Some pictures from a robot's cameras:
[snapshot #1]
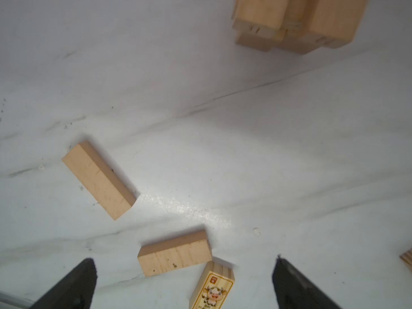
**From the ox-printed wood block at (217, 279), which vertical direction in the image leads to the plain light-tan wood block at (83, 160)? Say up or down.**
up

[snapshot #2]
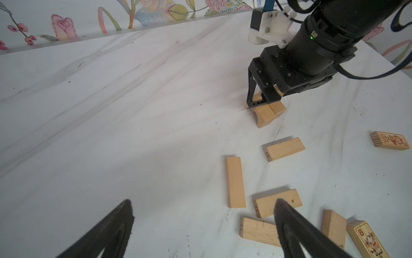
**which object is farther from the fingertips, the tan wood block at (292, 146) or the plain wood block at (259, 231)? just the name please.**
the tan wood block

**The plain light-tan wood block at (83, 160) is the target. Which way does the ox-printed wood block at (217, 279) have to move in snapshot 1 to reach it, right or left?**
left

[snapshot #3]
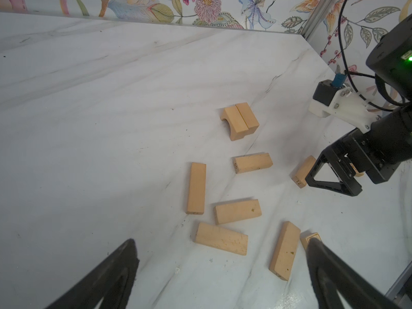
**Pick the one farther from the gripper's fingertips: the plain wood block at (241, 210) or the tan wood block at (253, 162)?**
the tan wood block

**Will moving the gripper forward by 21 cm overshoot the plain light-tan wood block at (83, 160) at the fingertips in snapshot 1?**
yes

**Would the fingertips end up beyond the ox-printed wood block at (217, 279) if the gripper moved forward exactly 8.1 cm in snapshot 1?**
yes

